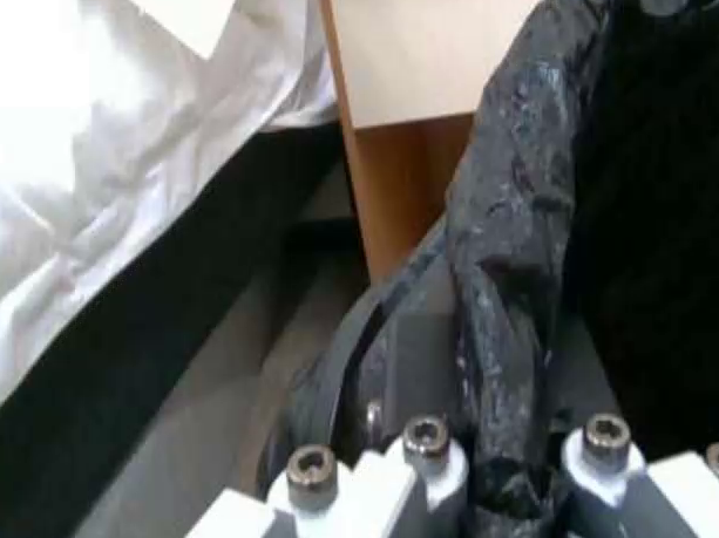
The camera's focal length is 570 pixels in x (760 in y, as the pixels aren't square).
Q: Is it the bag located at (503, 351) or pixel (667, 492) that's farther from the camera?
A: The bag located at (503, 351).
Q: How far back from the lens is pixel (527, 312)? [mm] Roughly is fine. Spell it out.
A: One hundred two millimetres.
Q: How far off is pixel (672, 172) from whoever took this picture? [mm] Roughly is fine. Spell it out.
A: One hundred seventy-three millimetres.
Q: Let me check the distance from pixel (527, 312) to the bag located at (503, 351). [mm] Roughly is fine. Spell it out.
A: Nine millimetres.
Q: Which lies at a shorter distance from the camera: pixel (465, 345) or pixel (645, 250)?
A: Pixel (465, 345).
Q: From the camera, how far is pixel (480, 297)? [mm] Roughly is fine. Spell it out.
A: One hundred three millimetres.
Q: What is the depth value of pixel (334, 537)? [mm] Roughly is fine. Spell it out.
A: Seventy-seven millimetres.
